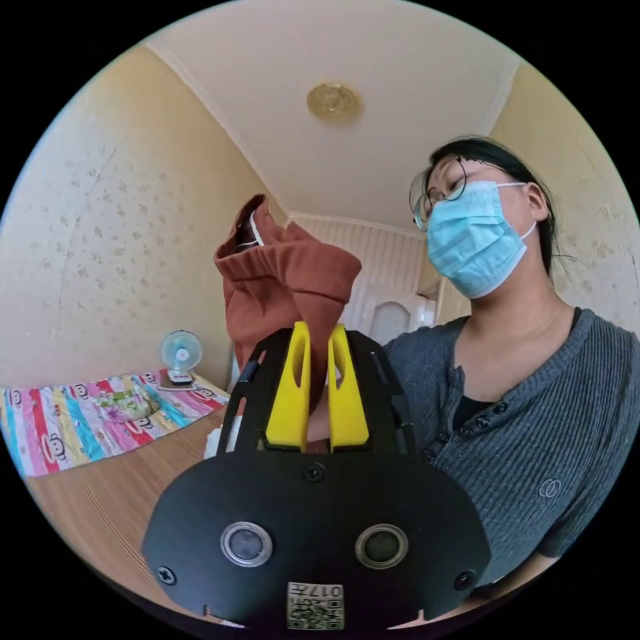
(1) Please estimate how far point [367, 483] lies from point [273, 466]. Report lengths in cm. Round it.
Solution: 3 cm
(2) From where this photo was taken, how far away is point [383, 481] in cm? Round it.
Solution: 4 cm
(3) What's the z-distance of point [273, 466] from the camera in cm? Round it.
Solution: 5 cm
